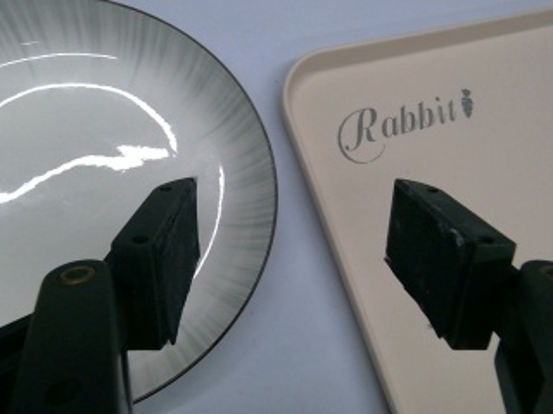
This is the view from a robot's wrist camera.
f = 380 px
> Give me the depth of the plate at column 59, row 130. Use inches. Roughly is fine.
7 in
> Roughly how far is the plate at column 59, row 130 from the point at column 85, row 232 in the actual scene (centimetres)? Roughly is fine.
5 cm
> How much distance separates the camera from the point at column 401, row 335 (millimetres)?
193 mm
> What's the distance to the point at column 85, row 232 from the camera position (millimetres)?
171 mm
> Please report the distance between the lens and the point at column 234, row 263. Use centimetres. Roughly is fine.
17 cm
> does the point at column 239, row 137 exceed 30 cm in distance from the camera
no
